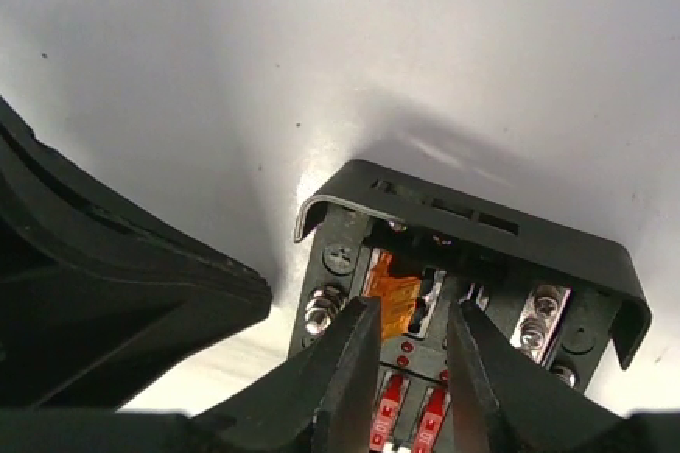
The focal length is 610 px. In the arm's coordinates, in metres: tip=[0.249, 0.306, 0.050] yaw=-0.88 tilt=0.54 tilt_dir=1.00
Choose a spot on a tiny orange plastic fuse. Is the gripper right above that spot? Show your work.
Tiny orange plastic fuse: pixel (397, 294)
Going straight down, the gripper lands at: (410, 293)
Error right in the image ~ -0.003 m
Error up in the image ~ 0.000 m
Image right, in the arm's axes = (cos(yaw), sin(yaw)) = (cos(-0.88), sin(-0.88)) = (0.637, -0.771)
Image up, in the arm's axes = (-sin(yaw), cos(yaw)) = (0.771, 0.637)
Move = error right * image right + error up * image up = -0.003 * (0.637, -0.771) + 0.000 * (0.771, 0.637) = (-0.002, 0.002) m
Target = tip + move = (0.249, 0.306) + (-0.002, 0.002) = (0.247, 0.308) m
Length of the move = sqrt((-0.002)**2 + 0.002**2) = 0.003 m
Lined up (within 0.02 m)? 0.003 < 0.02, so yes
